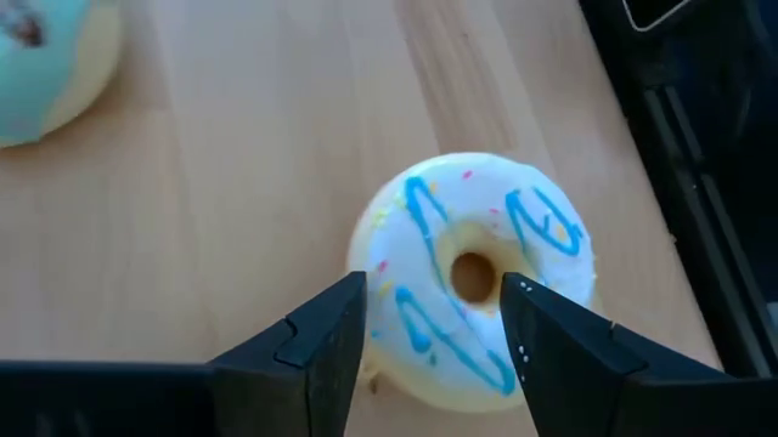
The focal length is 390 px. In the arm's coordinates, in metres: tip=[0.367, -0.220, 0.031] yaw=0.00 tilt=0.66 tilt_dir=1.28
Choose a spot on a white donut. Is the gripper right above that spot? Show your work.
White donut: pixel (471, 204)
Spot straight below the gripper: (428, 290)
Gap right in the image: about 0.012 m
Gap up in the image: about 0.025 m
Image right, in the arm's axes = (cos(yaw), sin(yaw)) = (cos(0.00), sin(0.00)) = (1.000, 0.000)
Image up, in the arm's axes = (-sin(yaw), cos(yaw)) = (0.000, 1.000)
Move = gap right * image right + gap up * image up = 0.012 * (1.000, 0.000) + 0.025 * (0.000, 1.000) = (0.012, 0.025) m
Target = tip + move = (0.367, -0.220) + (0.012, 0.025) = (0.379, -0.195) m
Length of the move = sqrt(0.012^2 + 0.025^2) = 0.028 m
Lined up (within 0.02 m)? 0.028 >= 0.02, so no
